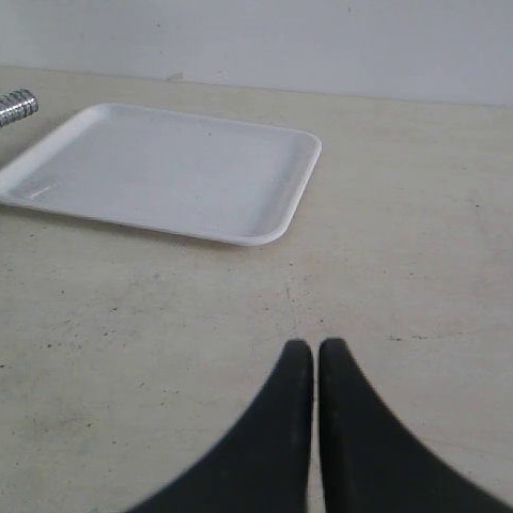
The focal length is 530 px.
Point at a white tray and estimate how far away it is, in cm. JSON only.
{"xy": [223, 181], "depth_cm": 48.4}
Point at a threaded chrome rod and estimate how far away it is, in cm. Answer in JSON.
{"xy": [15, 106], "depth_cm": 48.1}
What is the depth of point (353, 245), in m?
0.42
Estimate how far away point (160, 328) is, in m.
0.34
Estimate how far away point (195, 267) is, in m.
0.39
